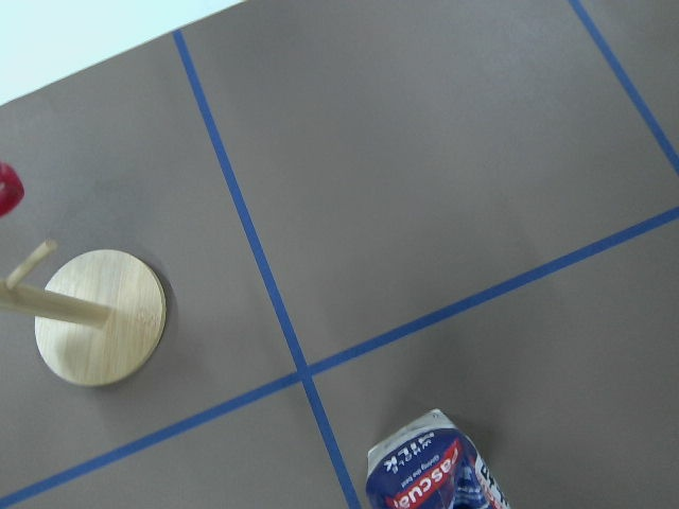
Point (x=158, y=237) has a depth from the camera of 49.1 cm.
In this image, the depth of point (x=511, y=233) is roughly 46.2 cm.
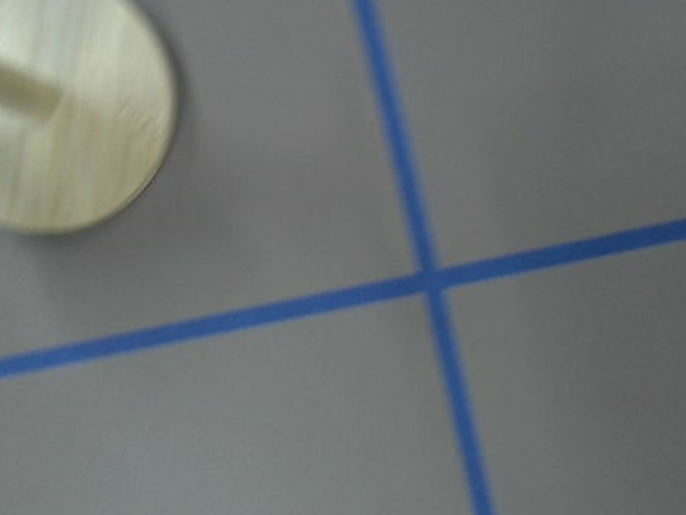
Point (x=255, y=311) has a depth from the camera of 33.6 cm.
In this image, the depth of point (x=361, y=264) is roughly 33.2 cm.
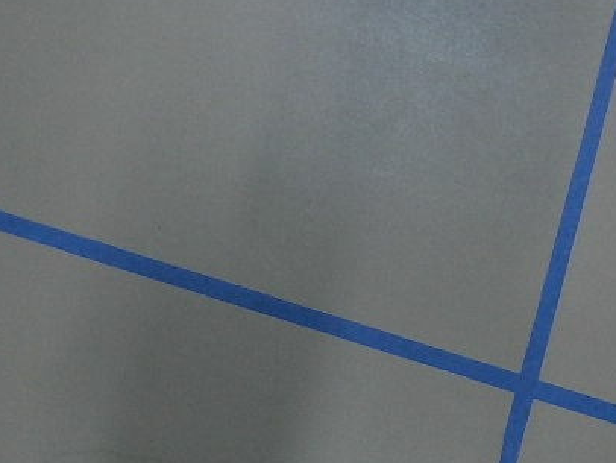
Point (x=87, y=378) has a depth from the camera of 36.4 cm.
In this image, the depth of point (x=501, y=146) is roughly 37.2 cm.
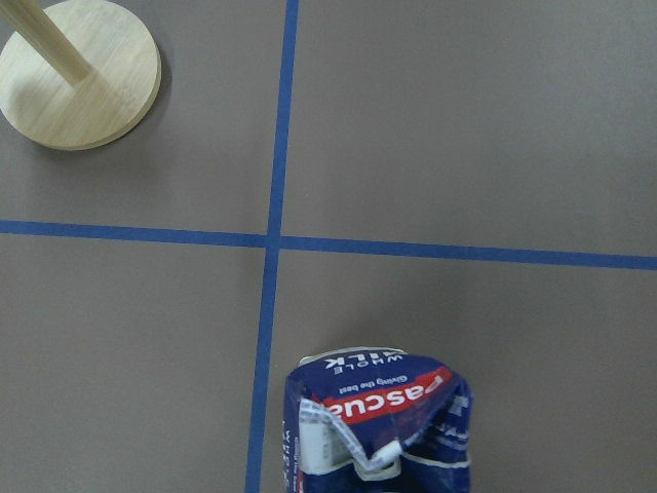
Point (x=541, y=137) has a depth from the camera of 36.8 cm.
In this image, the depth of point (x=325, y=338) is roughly 33.9 cm.
